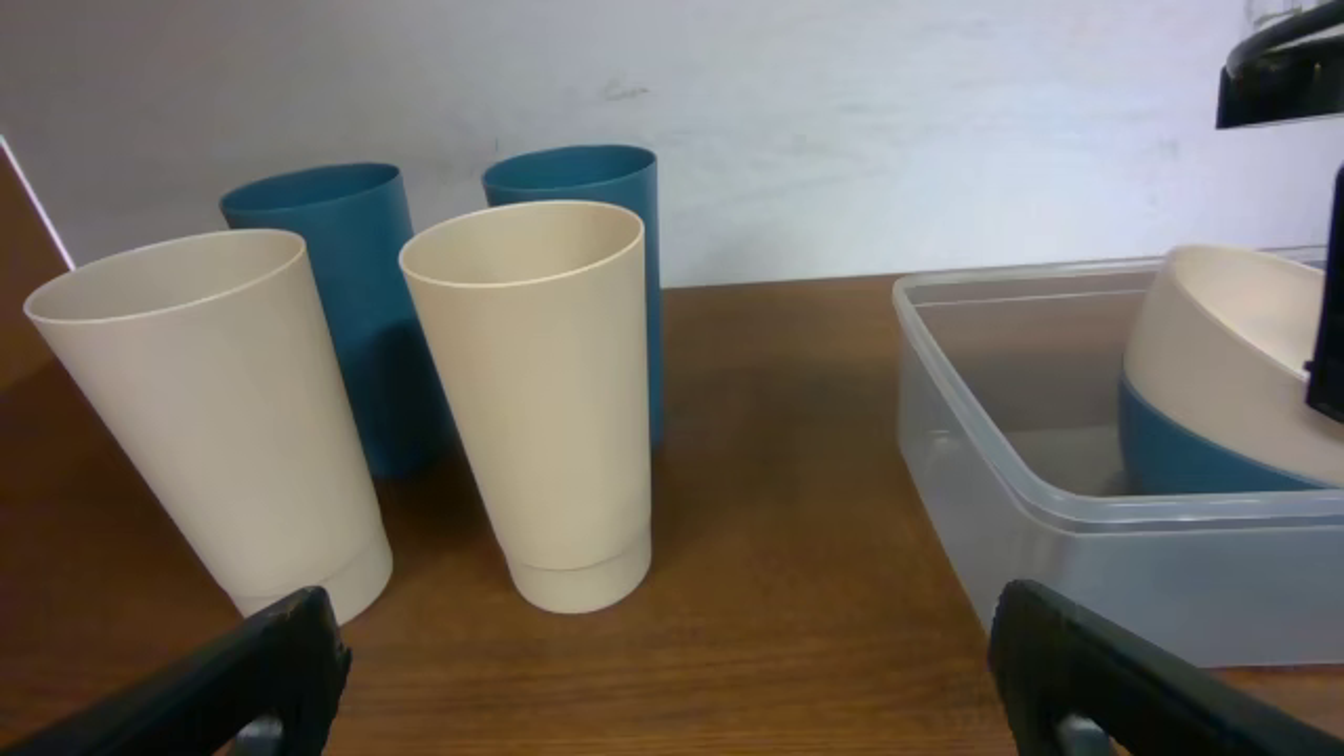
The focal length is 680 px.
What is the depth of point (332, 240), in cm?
33.0
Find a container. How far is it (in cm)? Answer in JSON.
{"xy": [1210, 568], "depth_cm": 22.4}
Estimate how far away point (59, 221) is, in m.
0.607
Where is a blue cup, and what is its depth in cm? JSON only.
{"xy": [339, 202], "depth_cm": 32.4}
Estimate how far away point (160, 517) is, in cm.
39.1
